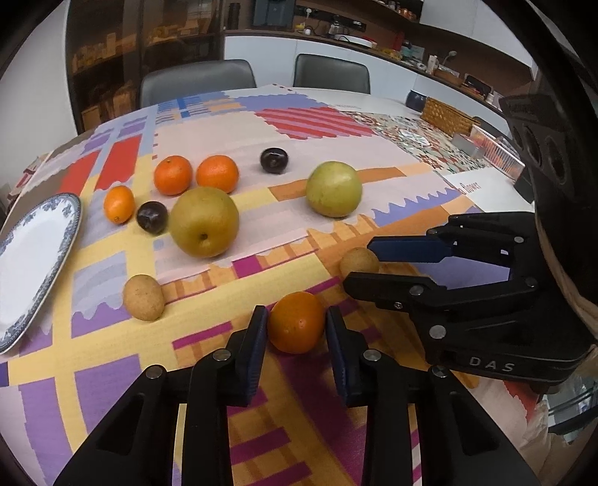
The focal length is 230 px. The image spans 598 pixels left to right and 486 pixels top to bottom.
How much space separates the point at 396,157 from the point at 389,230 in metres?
0.184

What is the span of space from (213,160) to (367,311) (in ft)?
0.570

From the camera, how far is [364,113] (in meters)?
0.486

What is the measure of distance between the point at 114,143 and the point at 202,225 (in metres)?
0.364

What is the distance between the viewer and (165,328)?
0.119 meters

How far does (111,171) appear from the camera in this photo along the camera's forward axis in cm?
22.0

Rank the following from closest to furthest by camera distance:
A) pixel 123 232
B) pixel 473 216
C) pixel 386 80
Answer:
pixel 473 216, pixel 123 232, pixel 386 80

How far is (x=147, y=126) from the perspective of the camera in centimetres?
33.0

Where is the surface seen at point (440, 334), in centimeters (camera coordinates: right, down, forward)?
(5.6, 3.1, 7.2)

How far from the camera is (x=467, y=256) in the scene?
0.117 meters

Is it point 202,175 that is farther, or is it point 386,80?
point 386,80

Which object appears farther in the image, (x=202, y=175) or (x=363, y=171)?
(x=363, y=171)

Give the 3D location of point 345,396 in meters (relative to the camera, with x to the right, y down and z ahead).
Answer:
(0.017, 0.049, 0.067)

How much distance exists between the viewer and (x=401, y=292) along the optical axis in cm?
10.5

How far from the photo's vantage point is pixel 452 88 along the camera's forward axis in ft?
3.619

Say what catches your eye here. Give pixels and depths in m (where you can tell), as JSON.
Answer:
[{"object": "desk", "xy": [336, 123], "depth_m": 0.377}, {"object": "glossy orange", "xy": [296, 322], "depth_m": 0.105}, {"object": "white plate", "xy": [34, 258]}, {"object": "dark purple plum", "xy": [151, 217], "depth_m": 0.149}]

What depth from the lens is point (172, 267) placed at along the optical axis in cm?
14.6

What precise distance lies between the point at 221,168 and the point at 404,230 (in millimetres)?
176
